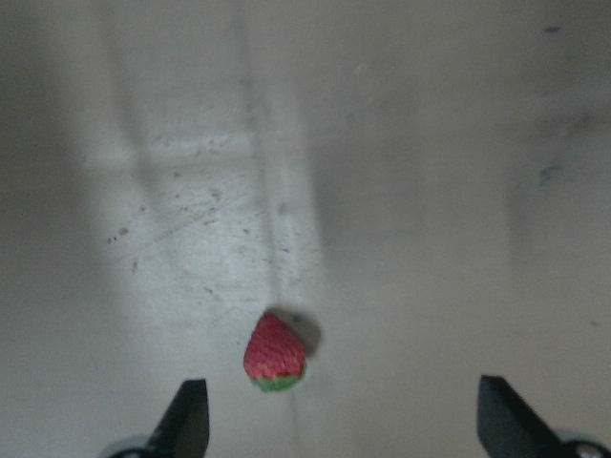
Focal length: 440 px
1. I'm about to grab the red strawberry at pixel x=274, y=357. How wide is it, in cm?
3.0 centimeters
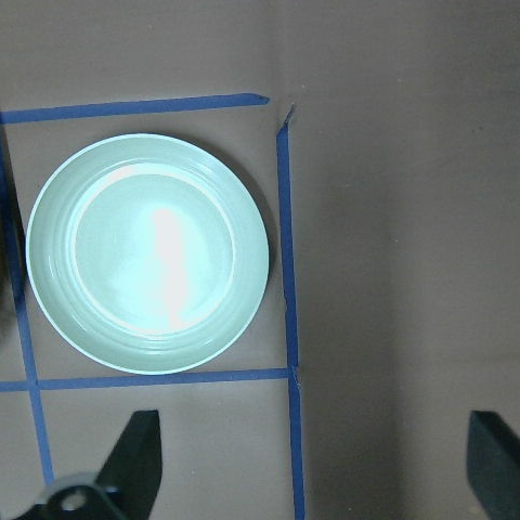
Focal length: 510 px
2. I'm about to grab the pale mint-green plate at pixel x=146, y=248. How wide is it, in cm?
19.4 centimeters
